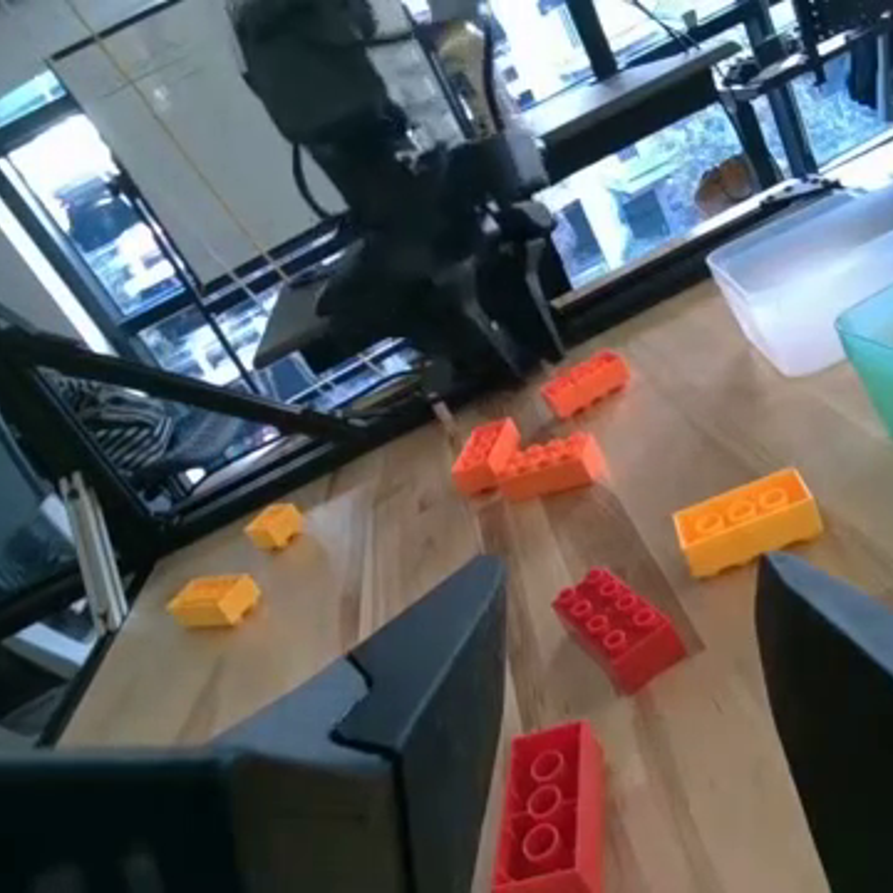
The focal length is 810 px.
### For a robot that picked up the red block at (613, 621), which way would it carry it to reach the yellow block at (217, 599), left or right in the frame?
Left.

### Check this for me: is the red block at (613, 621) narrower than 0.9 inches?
No.

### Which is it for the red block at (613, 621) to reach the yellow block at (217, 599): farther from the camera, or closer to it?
Farther.

